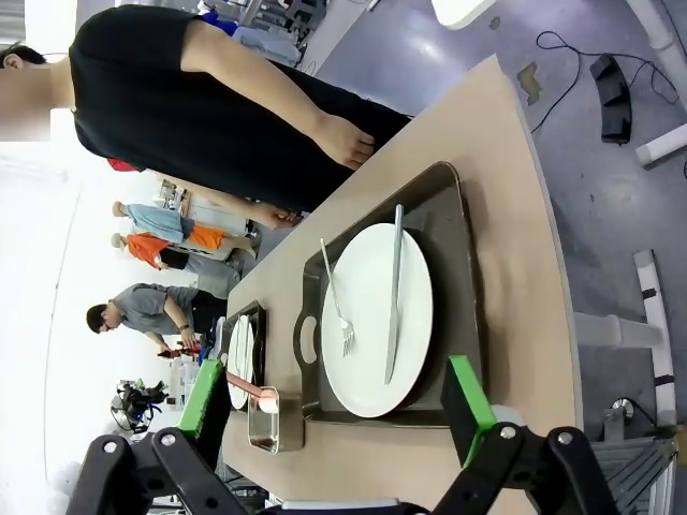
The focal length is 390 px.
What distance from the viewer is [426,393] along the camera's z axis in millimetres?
417

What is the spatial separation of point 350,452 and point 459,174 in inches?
16.14

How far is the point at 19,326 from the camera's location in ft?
12.394

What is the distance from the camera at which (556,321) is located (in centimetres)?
29.4

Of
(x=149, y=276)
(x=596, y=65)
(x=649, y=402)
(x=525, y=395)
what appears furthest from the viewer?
(x=149, y=276)

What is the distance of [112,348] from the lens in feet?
15.033

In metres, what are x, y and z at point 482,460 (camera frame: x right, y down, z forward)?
(0.033, 0.048, 0.082)

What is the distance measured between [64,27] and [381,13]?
2.831m

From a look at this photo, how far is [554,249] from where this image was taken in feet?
1.010

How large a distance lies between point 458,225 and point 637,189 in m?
0.933

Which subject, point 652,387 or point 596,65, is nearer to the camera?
point 652,387

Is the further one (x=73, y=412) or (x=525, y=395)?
(x=73, y=412)

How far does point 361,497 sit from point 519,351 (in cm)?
32.3

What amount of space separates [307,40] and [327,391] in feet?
13.471

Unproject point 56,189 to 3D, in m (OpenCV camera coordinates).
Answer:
(-4.204, -1.085, 4.506)

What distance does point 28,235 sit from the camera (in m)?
4.102

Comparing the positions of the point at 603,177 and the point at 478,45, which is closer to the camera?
the point at 603,177

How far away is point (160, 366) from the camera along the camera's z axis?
4858 mm

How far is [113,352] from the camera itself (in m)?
4.578

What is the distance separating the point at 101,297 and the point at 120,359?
2.968 feet

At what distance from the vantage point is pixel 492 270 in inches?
14.53

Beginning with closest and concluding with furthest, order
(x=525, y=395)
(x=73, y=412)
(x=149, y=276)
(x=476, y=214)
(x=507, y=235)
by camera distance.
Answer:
(x=525, y=395) < (x=507, y=235) < (x=476, y=214) < (x=73, y=412) < (x=149, y=276)

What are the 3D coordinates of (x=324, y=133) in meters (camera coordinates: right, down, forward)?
(-0.034, -0.211, 0.608)
